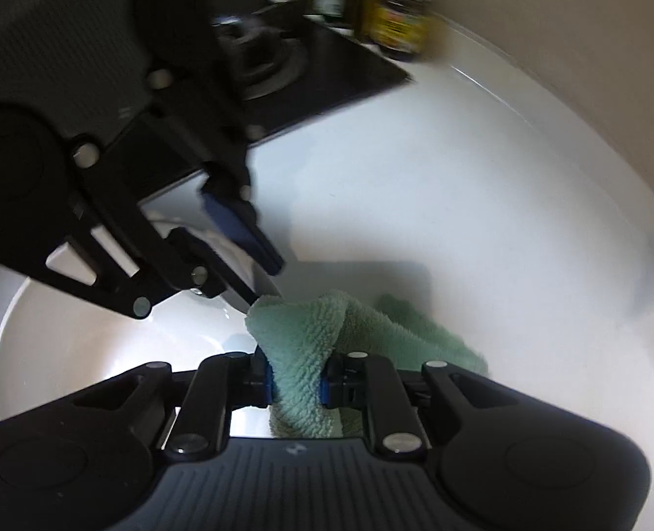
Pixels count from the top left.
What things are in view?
Two black grippers, a cloth, a white sink or bowl, a stove, and jars or bottles

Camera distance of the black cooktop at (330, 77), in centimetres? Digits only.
37.7

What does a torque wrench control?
How tightly a fastener is turned

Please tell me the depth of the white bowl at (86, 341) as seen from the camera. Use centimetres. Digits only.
20.1

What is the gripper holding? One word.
Cloth

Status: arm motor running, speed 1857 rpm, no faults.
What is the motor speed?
The motor speed is 1857 rpm.

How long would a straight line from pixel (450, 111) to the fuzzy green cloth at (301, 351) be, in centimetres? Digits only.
36.8

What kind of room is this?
A kitchen

